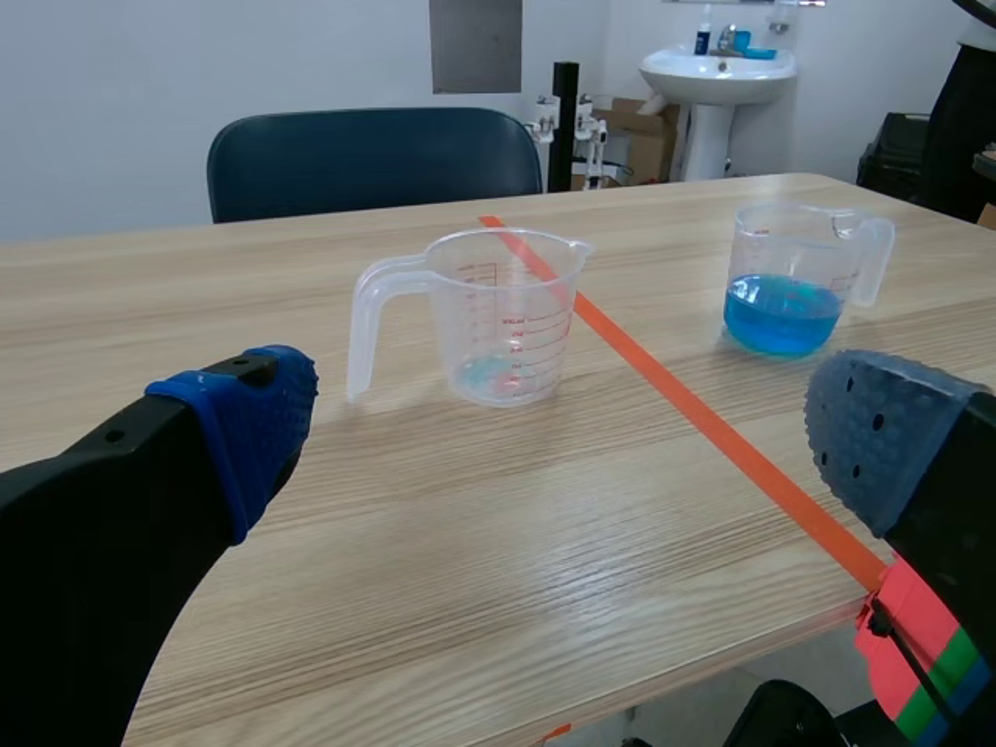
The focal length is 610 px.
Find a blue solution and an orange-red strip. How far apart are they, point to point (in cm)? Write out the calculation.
Blue solution: pixel (780, 315), depth ≈ 41.4 cm
Orange-red strip: pixel (845, 548), depth ≈ 28.4 cm
Difference in the image plane ≈ 12.7 cm
Depth difference = 41.4 - 28.4 = 13.0 cm
Distance = sqrt(difference in the image plane^2 + depth difference^2) = sqrt(12.7^2 + 13.0^2) = 18.2 cm
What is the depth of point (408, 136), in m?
0.777
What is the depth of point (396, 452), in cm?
33.6
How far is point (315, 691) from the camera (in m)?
0.220
